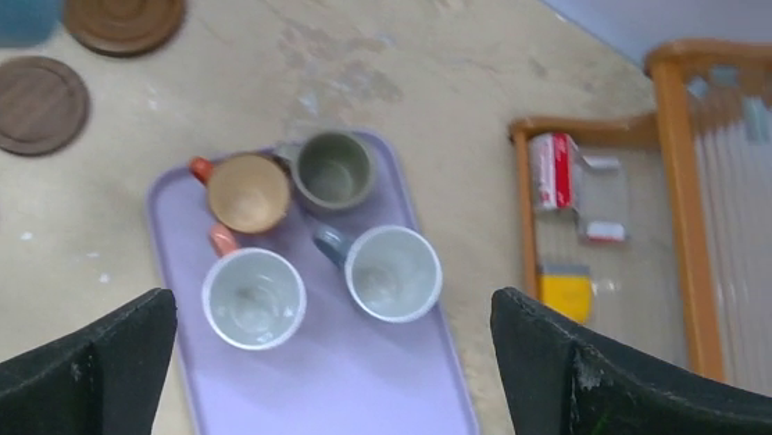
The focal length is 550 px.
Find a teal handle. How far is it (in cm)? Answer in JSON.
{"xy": [332, 243], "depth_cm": 40.8}
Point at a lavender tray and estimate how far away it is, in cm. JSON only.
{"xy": [322, 427], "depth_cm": 44.5}
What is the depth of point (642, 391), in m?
0.078
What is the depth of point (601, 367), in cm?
8.9
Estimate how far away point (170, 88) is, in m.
0.486
